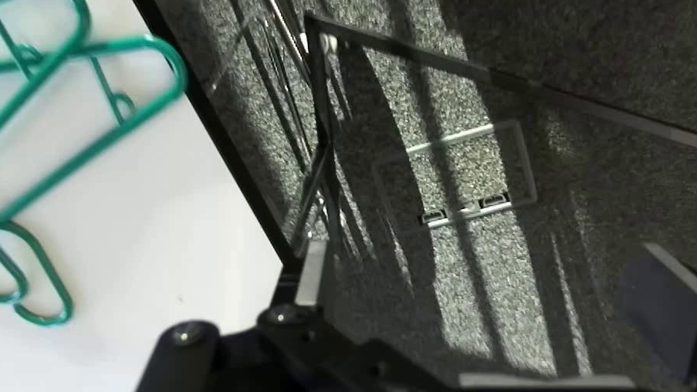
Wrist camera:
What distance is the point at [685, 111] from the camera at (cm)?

109.5 cm

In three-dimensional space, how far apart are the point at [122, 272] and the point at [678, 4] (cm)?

108.8 cm

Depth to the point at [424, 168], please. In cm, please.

124.4 cm

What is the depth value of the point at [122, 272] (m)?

0.469 m

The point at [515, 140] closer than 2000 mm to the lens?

yes

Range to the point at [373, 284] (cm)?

141.3 cm

